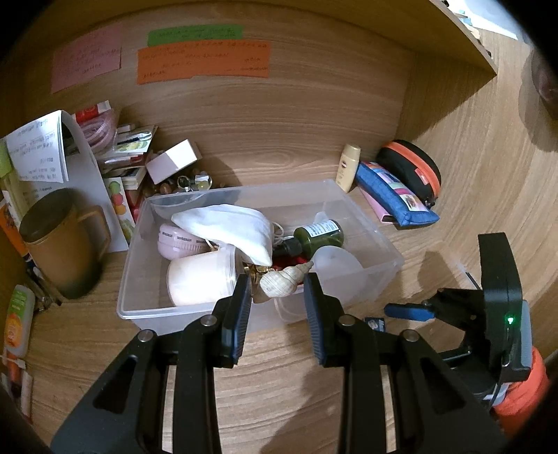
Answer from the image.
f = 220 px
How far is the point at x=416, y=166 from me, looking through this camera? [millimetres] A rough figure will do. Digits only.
324
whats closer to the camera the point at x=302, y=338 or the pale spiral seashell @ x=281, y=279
pale spiral seashell @ x=281, y=279
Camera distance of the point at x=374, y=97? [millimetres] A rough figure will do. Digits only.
352
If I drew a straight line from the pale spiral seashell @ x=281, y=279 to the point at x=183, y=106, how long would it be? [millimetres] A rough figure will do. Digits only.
302
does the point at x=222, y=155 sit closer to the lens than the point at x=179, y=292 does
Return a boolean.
false
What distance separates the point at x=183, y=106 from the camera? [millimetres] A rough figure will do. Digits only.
273
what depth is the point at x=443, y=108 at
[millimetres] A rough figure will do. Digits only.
279
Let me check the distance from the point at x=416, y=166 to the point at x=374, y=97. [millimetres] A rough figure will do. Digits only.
167
